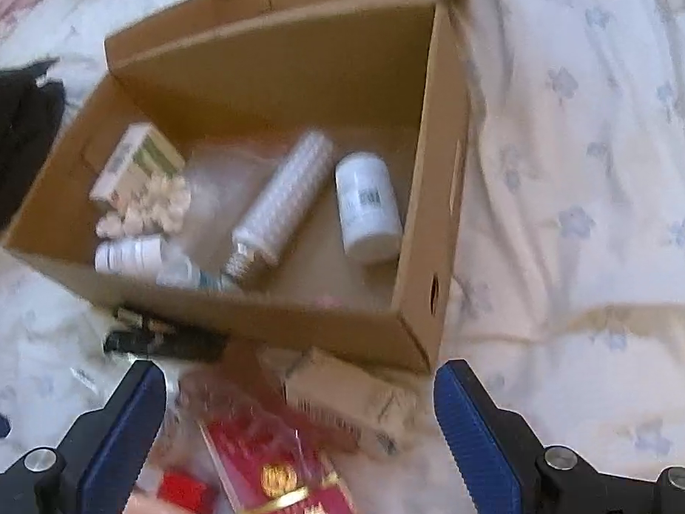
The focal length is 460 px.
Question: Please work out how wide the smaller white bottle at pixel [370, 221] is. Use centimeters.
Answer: roughly 3.2 cm

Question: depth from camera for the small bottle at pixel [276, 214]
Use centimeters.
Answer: Its depth is about 27.4 cm.

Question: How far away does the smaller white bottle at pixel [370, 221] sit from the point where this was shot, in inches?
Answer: Approximately 9.5 in.

